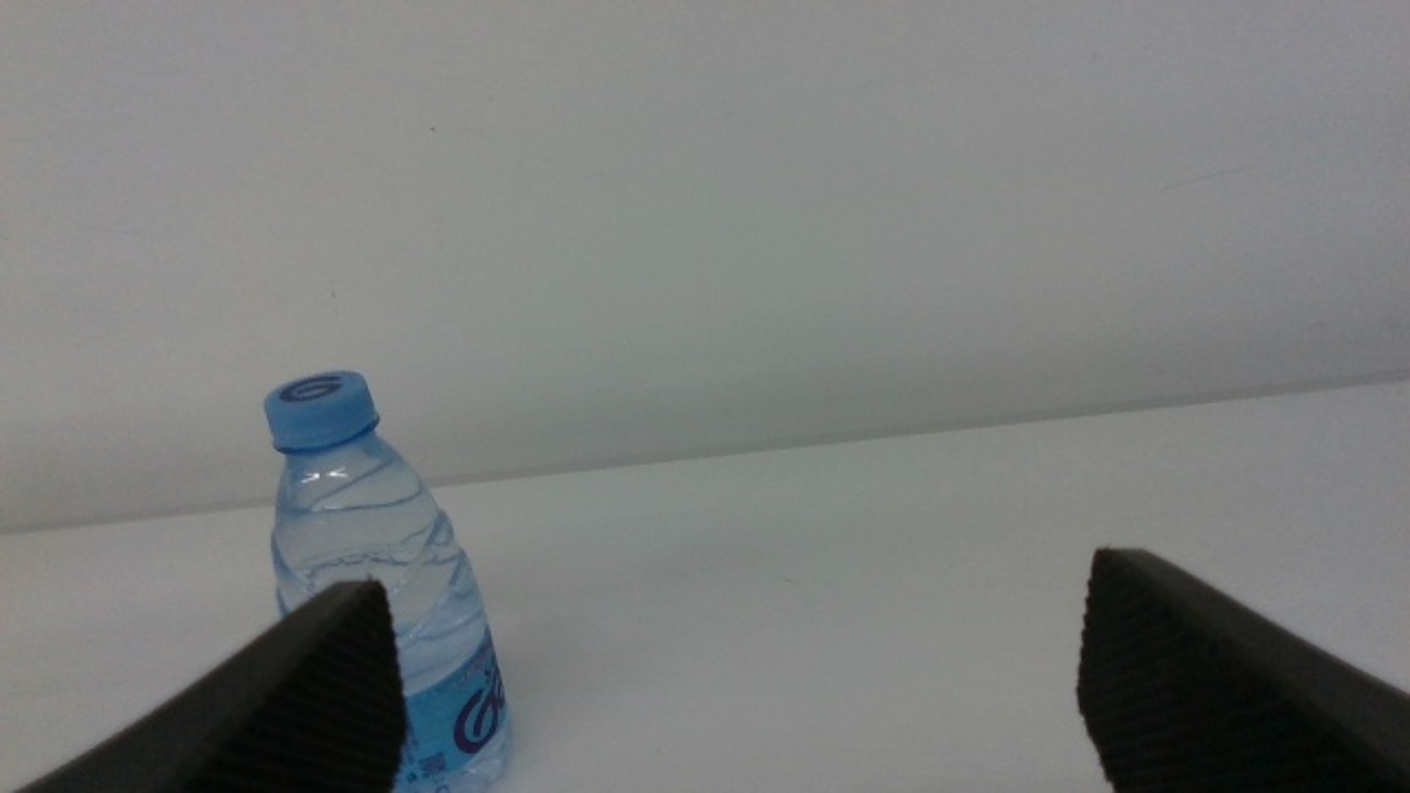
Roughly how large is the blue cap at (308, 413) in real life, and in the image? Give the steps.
Actual size ≈ 3.3 cm
Edge pixels: (269, 425), (370, 396)
Size in the image = √((370 - 269)² + (425 - 396)²) = 105 px
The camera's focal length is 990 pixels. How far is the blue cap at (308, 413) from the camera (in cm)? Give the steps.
Distance from the camera = focal length · actual size / size in the image = 990 · 3.3 / 105 = 31.1 cm
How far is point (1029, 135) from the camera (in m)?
0.601
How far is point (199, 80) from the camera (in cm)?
56.8
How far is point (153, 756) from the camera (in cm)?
8.5
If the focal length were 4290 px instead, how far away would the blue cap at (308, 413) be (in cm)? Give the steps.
Distance from the camera = focal length · actual size / size in the image = 4290 · 3.3 / 105 = 134.8 cm
